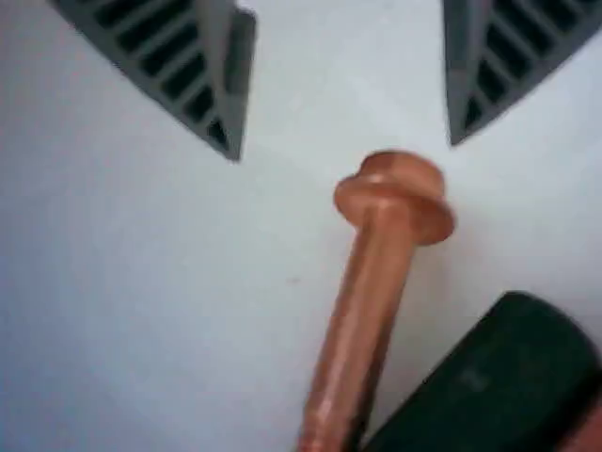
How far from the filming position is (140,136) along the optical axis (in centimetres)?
16.8

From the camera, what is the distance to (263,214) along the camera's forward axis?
184mm

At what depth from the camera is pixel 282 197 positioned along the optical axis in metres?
0.180

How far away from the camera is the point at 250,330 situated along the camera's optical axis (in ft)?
0.704

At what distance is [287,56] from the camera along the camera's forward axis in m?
0.154

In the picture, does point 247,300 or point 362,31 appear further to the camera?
point 247,300

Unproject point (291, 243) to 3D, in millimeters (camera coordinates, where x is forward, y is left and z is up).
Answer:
(190, 4, -8)

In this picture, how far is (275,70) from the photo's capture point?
0.156 m

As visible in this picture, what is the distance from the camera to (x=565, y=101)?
158mm

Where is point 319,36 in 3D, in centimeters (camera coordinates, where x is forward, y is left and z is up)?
(15.1, -0.7, 6.7)

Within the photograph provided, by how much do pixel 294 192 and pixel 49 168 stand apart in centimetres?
10.1

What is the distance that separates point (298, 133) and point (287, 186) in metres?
0.023

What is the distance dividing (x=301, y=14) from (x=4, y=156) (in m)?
0.131

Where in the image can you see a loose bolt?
(375, 283)

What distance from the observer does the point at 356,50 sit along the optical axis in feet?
0.500

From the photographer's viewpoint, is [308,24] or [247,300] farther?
[247,300]

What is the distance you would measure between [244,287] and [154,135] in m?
0.080
